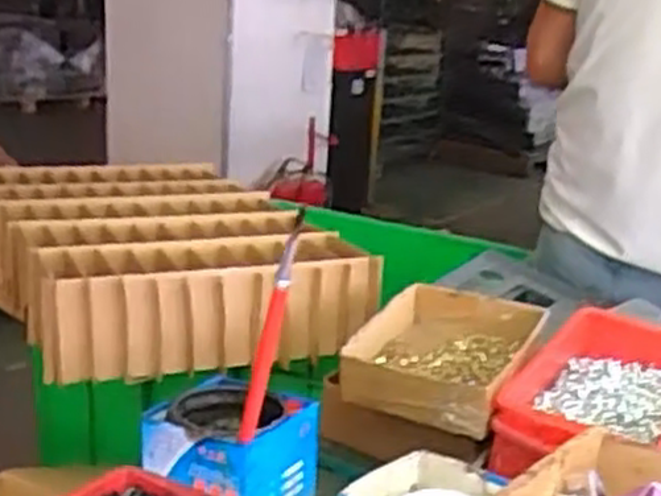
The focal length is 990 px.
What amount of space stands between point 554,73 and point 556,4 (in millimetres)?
87

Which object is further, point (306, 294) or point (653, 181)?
point (653, 181)

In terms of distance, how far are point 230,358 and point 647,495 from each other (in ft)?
1.48

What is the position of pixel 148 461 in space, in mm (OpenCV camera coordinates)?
(-130, 153, 699)

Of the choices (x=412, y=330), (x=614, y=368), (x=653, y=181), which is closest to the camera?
(x=614, y=368)

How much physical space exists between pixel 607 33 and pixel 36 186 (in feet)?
2.35

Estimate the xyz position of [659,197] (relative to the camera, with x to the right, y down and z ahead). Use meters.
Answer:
(0.396, -0.061, 1.185)

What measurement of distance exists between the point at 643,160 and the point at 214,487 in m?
0.73

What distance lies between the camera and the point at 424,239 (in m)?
1.61

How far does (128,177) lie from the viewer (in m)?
1.27

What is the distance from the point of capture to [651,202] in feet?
3.93

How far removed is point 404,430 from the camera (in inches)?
33.30

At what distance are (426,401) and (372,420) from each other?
10.5cm

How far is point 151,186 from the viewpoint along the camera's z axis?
1.22 meters

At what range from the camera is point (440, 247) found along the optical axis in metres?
1.61

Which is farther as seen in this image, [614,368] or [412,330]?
[412,330]

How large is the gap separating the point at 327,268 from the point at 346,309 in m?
0.05

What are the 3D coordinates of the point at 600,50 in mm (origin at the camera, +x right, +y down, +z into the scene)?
(320, -232, 1184)

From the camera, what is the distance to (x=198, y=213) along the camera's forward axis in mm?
1164

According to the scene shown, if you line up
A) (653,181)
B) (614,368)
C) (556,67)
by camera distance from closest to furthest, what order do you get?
(614,368) < (653,181) < (556,67)

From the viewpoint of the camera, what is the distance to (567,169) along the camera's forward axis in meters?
1.27

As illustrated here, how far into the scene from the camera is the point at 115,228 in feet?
3.56

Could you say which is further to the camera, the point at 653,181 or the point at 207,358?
the point at 653,181
